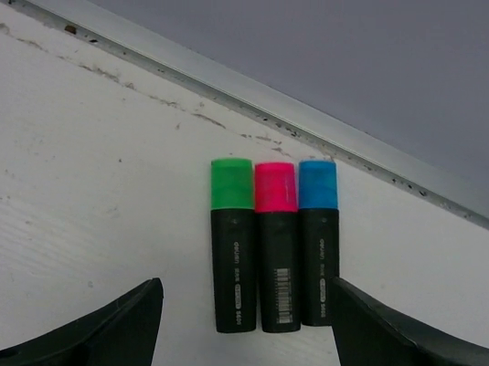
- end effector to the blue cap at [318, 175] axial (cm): 9.1
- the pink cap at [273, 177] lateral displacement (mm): 18 right
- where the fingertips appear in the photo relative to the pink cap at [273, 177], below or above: below
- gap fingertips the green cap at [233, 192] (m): 0.079
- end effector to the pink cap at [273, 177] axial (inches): 3.3
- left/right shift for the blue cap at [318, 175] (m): 0.047 right
